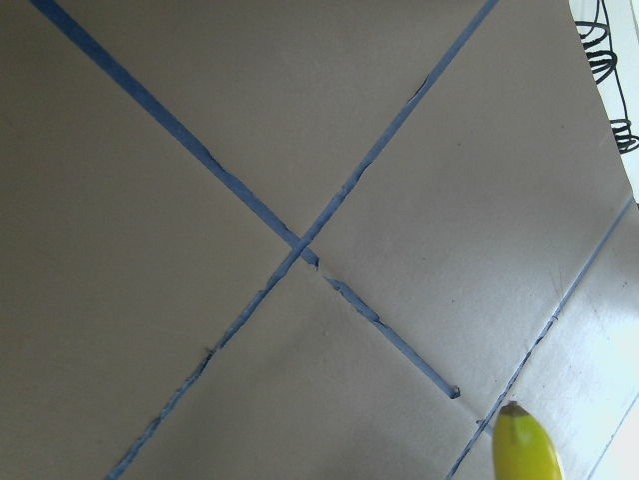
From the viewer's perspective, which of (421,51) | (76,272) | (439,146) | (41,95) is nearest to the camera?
(41,95)

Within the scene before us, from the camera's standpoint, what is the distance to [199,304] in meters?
0.35

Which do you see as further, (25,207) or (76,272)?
(76,272)

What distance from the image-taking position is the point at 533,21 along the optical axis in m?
0.48

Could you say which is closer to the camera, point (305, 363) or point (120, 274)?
point (120, 274)

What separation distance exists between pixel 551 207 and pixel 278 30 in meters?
0.41

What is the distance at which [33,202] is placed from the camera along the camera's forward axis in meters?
0.28

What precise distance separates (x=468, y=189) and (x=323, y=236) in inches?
7.10

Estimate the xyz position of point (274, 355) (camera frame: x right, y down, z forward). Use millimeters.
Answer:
(-39, 97, 399)

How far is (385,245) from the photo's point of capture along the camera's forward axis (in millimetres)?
440

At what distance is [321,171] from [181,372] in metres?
0.19

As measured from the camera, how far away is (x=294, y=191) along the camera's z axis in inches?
14.67

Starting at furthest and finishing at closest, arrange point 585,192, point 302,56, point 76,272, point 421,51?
point 585,192
point 421,51
point 302,56
point 76,272

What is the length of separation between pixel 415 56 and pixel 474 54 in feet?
0.25

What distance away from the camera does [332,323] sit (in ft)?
1.40

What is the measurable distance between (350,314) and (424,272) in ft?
0.32

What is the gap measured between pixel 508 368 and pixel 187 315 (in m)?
0.44

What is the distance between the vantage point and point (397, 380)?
0.49m

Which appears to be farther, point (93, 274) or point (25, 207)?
point (93, 274)

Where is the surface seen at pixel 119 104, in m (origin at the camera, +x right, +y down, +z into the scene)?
(-0.126, -0.086, 0.291)

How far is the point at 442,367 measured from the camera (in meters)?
0.53

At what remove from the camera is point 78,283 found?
302 millimetres

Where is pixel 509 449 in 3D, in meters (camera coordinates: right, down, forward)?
(0.097, 0.105, 0.236)
